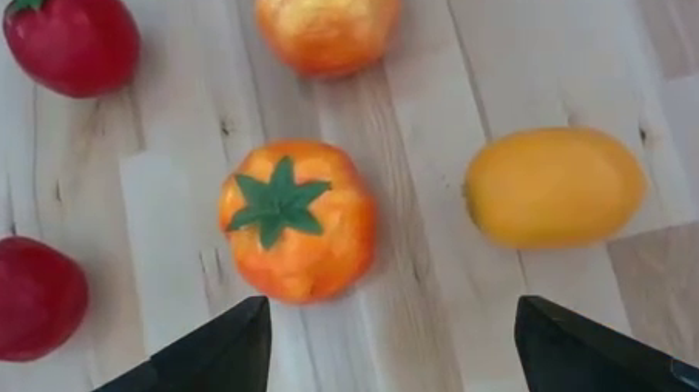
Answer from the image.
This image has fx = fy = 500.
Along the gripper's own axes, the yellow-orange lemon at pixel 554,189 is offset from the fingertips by 7.8 centimeters right, 0.1 centimeters up and 11.1 centimeters forward.
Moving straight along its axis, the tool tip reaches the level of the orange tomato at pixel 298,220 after 11.7 centimeters.
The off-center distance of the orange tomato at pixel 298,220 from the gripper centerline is 3.2 centimeters left.
